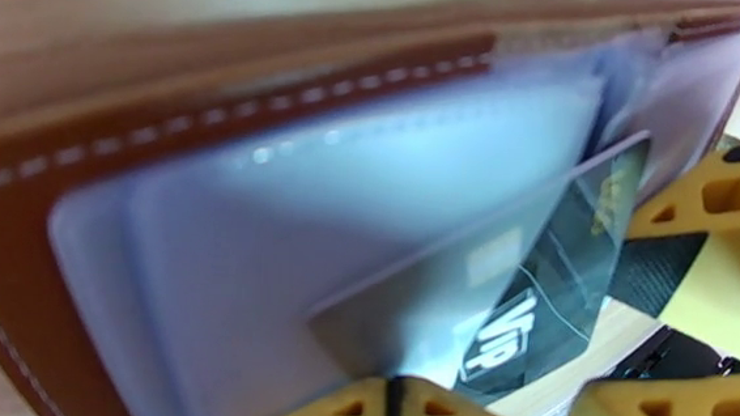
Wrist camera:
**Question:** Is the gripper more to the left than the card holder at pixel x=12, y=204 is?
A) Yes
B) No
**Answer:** B) No

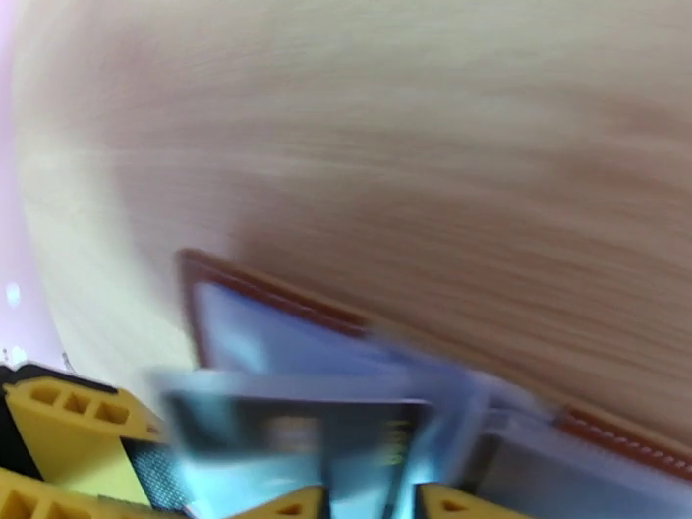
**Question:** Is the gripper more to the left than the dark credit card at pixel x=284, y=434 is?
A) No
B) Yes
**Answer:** A) No

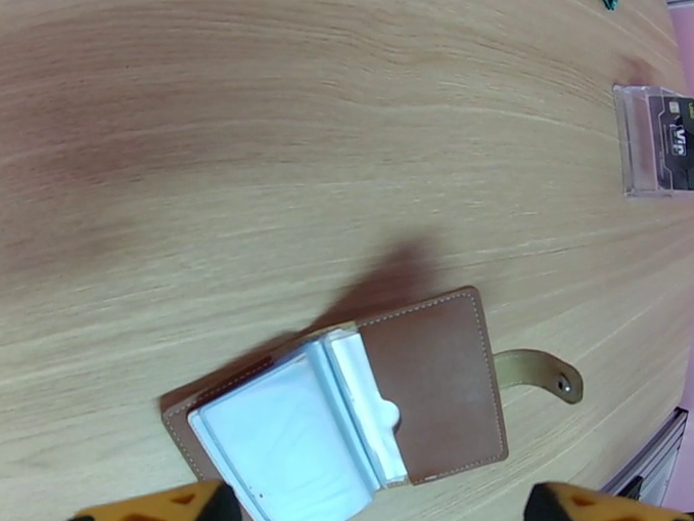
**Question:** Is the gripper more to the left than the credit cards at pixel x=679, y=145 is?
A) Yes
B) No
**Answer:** A) Yes

